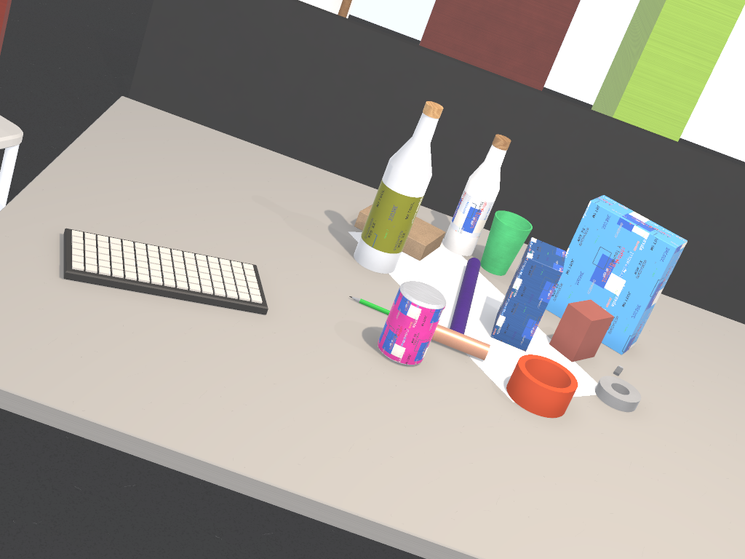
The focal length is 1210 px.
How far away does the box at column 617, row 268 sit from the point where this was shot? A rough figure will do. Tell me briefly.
Around 208 cm.

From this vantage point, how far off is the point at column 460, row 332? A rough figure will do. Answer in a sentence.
I'd estimate 192 cm.

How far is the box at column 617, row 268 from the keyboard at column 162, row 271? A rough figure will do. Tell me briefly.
Looks like 79 cm.

